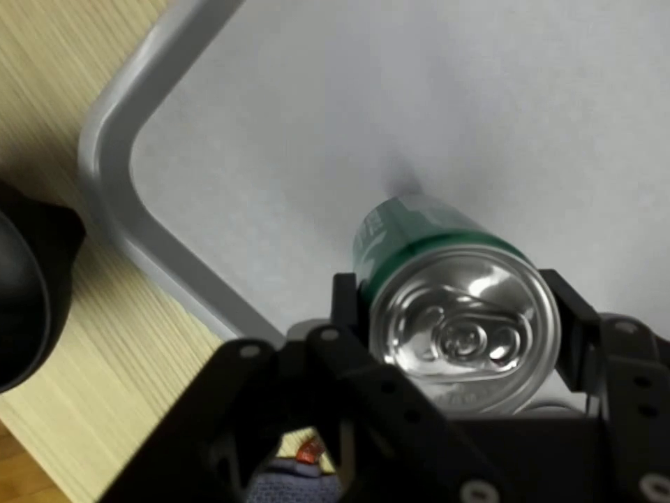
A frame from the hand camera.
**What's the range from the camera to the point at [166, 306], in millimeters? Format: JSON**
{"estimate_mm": 307}

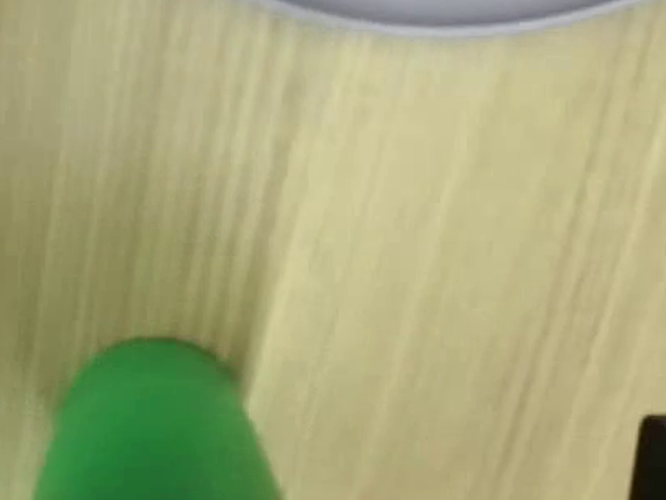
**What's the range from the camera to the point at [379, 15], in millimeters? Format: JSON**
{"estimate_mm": 314}

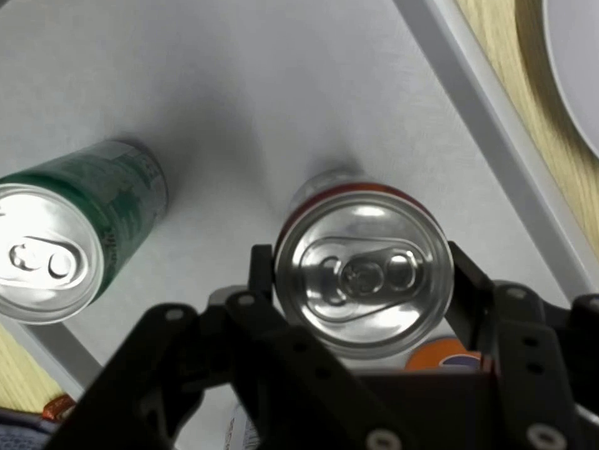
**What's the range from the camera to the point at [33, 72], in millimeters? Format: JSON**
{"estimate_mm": 236}

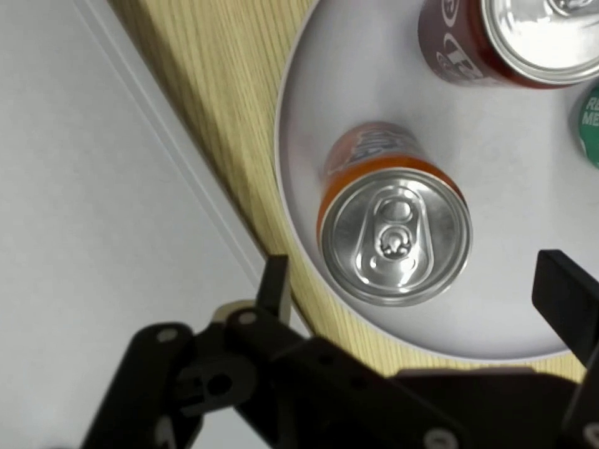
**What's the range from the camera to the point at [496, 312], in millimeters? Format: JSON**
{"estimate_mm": 279}

